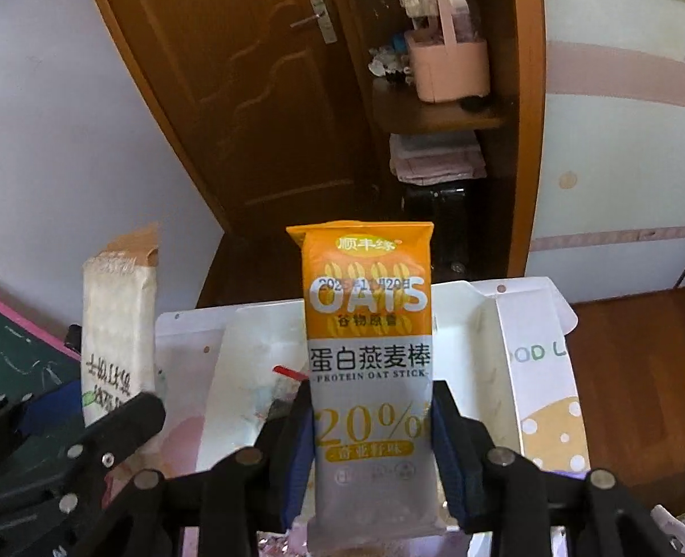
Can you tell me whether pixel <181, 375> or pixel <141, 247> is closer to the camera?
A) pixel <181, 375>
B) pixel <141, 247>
B
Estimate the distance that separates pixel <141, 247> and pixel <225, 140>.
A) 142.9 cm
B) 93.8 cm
A
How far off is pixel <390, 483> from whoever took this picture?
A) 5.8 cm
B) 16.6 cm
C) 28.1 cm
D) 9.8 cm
D
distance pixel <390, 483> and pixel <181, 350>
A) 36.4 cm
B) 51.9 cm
B
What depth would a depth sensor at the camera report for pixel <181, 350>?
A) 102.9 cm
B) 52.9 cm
B
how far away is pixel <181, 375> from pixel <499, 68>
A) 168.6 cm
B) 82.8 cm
B
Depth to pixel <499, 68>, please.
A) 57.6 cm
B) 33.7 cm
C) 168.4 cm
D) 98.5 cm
A
